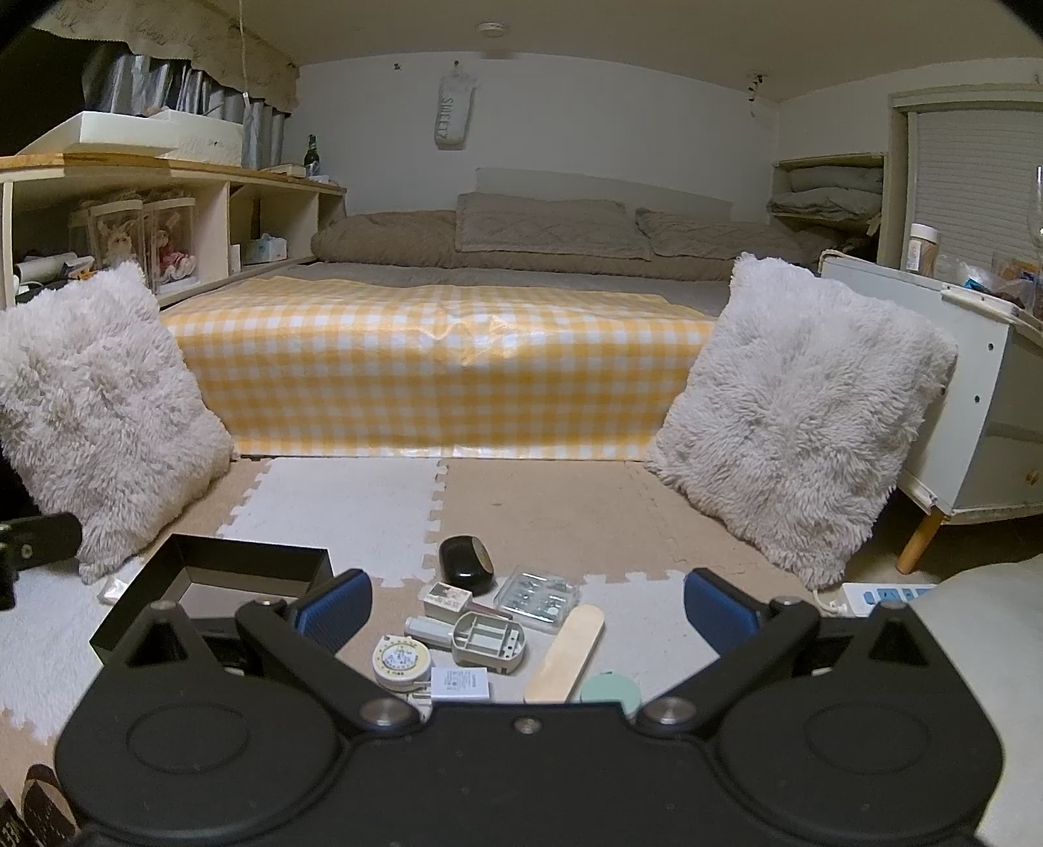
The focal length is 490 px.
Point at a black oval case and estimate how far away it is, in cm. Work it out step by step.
Pixel: (465, 564)
Edge pixels: (438, 571), (491, 561)
Size in pixels = sqrt((491 - 438)**2 + (571 - 561)**2) = 54 px
Real size ~ 5.7 cm
Depth = focal length * real size / size in pixels = 490 * 5.7 / 54 = 51.7 cm
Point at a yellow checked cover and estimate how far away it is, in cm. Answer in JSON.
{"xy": [444, 378], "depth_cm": 67.8}
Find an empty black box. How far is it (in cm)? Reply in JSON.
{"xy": [216, 587], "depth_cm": 43.6}
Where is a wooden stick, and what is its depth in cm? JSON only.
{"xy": [566, 653], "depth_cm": 40.9}
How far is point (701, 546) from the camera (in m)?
0.573
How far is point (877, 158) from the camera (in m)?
1.157
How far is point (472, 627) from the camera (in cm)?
42.1
